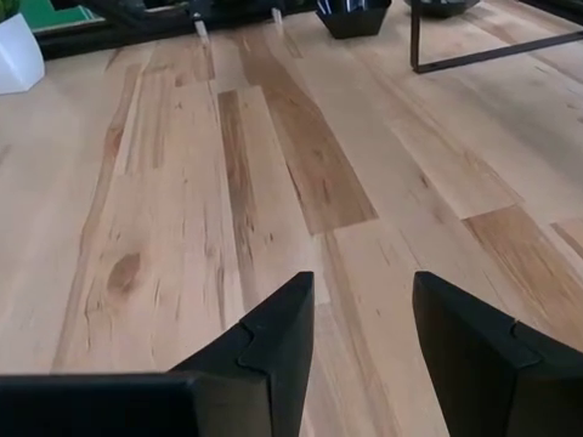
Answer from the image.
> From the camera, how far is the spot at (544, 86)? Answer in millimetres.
325 millimeters or so.
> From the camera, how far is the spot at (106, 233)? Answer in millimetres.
273 millimeters or so.
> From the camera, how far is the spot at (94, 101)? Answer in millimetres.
444 millimeters or so.
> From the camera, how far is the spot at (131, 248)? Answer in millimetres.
258 millimeters or so.
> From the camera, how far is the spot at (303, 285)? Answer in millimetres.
96 millimeters or so.
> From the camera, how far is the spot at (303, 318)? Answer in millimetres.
85 millimeters or so.
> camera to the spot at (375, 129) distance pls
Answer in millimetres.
The camera is 316 millimeters from the spot at (375, 129).
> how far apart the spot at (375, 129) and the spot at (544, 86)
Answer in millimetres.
Straight line: 159 millimeters.
